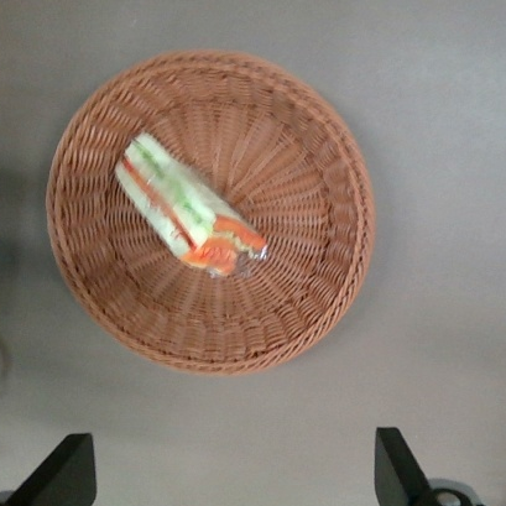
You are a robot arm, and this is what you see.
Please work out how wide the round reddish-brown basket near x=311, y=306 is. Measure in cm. That'd be about 29.4 cm.
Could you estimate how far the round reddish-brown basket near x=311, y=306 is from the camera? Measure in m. Somewhere near 0.478 m.
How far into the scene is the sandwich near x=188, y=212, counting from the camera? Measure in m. The camera is 0.376 m from the sandwich near x=188, y=212.
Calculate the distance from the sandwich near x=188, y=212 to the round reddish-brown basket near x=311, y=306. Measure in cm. Straight line: 16.3 cm.
